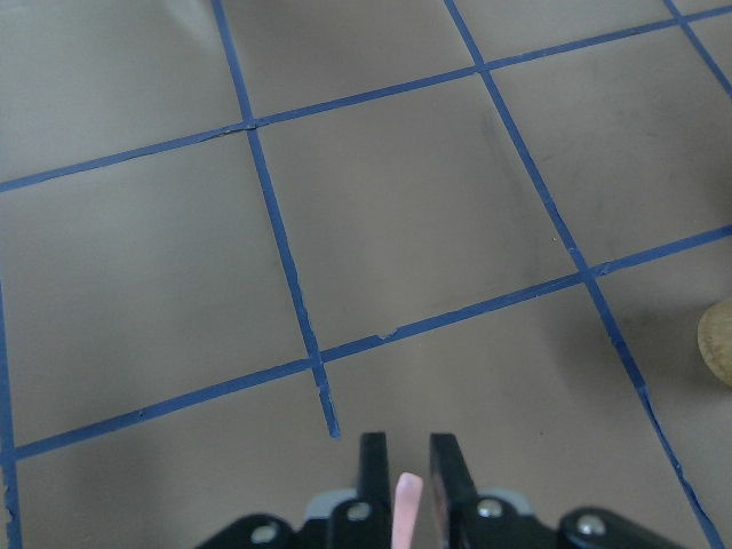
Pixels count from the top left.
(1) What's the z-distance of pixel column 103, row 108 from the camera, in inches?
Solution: 20.4 in, roughly.
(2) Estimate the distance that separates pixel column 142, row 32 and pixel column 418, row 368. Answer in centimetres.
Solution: Around 45.0 cm.
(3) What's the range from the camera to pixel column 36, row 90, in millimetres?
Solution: That's 523 mm.
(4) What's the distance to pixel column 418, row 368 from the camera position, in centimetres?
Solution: It's roughly 43.0 cm from the lens.
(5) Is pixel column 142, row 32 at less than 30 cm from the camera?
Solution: no
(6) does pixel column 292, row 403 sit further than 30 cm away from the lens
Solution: yes
